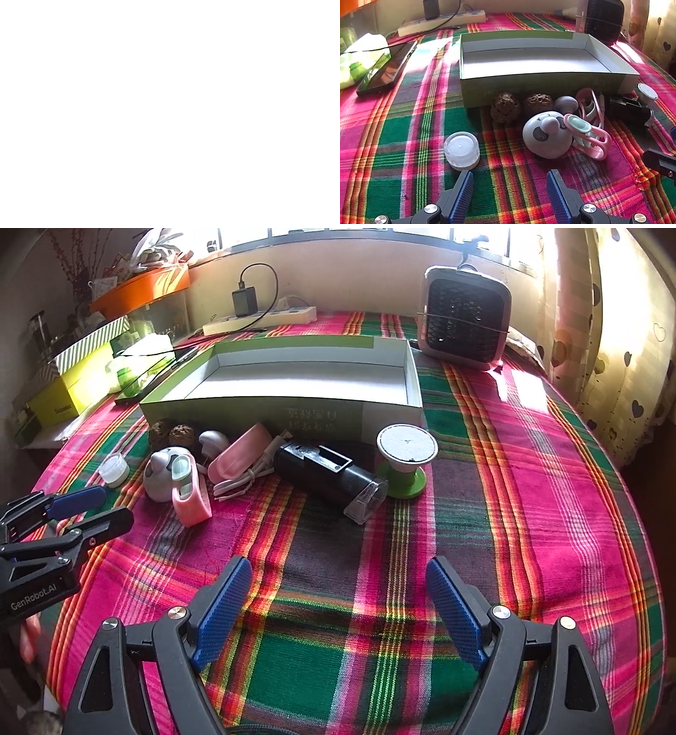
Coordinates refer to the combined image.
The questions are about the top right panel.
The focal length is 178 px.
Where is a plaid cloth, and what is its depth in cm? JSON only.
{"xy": [394, 140], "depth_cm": 15.1}
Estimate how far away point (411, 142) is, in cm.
15.2
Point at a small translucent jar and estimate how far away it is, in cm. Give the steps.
Location: (461, 150)
Edges: (444, 154), (479, 148)
Size in pixels = √((479 − 444)² + (154 − 148)²) = 36 px
Real size ≈ 2.7 cm
Depth = focal length × real size / size in pixels = 178 × 2.7 / 36 = 13.4 cm
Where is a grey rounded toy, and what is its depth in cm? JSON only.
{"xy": [545, 139], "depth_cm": 13.9}
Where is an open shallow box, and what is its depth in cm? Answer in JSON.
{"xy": [538, 77], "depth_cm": 16.9}
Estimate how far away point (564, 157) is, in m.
0.147
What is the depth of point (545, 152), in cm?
14.0
